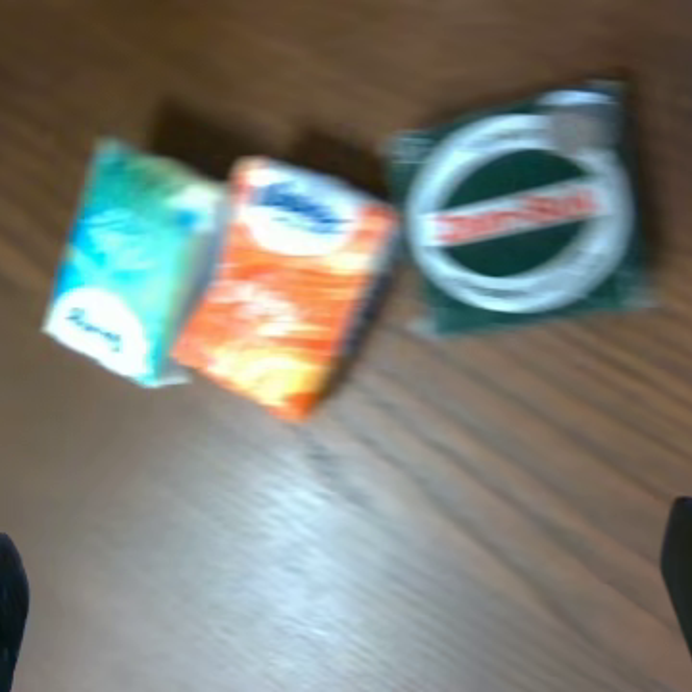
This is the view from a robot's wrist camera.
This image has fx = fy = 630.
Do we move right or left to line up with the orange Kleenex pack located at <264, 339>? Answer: left
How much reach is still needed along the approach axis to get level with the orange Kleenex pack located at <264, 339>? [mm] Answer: 104
